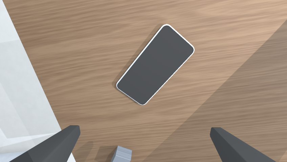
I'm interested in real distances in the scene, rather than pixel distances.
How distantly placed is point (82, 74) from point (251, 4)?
1.084ft

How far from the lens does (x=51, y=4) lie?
0.806 feet

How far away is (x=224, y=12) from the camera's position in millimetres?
243

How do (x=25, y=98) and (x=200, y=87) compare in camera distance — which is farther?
(x=25, y=98)

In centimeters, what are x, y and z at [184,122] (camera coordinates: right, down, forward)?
(9.3, 9.7, 32.8)

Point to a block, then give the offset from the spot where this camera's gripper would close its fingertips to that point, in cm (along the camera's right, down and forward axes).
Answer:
[122, 154], offset (-5.2, 13.8, 22.7)

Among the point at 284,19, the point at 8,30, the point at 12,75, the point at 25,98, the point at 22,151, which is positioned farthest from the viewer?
the point at 22,151

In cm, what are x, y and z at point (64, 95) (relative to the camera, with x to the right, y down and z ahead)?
(-17.1, 3.2, 31.0)

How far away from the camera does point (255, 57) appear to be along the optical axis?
0.270m

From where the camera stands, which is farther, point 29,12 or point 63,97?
point 63,97

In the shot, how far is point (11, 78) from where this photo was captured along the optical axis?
0.967 metres

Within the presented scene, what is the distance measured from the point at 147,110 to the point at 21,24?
11.53 inches

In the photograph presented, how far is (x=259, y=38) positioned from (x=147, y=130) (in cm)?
29.1

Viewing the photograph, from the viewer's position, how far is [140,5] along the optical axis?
243 mm

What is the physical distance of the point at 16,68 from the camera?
94.1 cm

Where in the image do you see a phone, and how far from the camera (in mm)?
(155, 64), 272 mm

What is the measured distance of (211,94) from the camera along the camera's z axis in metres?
0.300

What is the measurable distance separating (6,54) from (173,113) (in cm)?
113.5

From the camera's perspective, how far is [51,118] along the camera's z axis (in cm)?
108.0
